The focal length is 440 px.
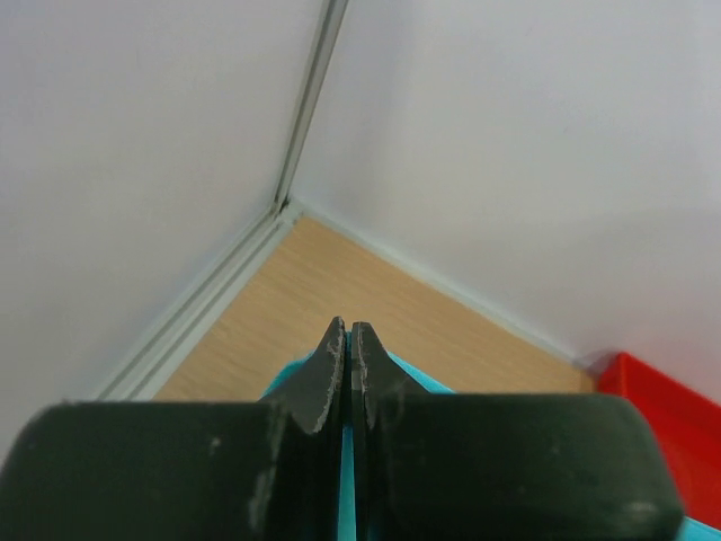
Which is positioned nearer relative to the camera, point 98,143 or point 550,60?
point 98,143

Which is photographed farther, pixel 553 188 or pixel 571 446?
pixel 553 188

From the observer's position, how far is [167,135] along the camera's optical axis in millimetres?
459

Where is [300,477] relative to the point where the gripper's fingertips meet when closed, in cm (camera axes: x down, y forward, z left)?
(0.2, -10.6, 0.3)

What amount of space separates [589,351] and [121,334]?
0.87 meters

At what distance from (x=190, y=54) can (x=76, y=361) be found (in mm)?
381

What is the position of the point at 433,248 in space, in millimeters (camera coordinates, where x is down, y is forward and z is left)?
(-49, 896, -145)

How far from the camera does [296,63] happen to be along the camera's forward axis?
661mm

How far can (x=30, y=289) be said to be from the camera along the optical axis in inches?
15.34

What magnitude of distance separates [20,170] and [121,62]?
0.370 feet

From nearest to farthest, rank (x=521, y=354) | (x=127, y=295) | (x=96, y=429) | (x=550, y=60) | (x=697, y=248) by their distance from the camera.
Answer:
(x=96, y=429) → (x=127, y=295) → (x=550, y=60) → (x=697, y=248) → (x=521, y=354)

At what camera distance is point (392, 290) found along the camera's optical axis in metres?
0.86

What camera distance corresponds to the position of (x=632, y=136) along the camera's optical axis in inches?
24.65

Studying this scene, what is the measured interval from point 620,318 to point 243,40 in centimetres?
79.5

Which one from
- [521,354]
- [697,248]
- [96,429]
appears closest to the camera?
[96,429]

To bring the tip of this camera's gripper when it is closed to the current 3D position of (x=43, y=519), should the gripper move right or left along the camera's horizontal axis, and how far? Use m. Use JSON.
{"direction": "left", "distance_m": 0.017}

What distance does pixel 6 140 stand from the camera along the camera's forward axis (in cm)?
29.2

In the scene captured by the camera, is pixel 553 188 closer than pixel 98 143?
No

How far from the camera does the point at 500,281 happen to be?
88.6 cm

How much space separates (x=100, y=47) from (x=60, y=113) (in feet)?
0.19

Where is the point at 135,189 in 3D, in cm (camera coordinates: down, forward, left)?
(-8.6, 45.7, 23.5)

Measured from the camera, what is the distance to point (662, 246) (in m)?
0.71

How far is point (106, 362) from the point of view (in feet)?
2.01

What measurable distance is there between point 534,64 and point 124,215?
0.56m

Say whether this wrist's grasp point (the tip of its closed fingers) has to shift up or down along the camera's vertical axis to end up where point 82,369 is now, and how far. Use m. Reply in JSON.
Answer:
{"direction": "down", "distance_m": 0.104}

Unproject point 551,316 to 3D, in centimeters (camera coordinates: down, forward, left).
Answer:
(8.8, 89.6, -38.6)

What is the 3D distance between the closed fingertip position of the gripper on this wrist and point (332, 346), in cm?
3.6
